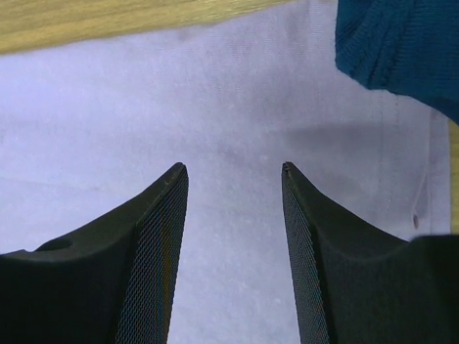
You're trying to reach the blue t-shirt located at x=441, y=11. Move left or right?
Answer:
right
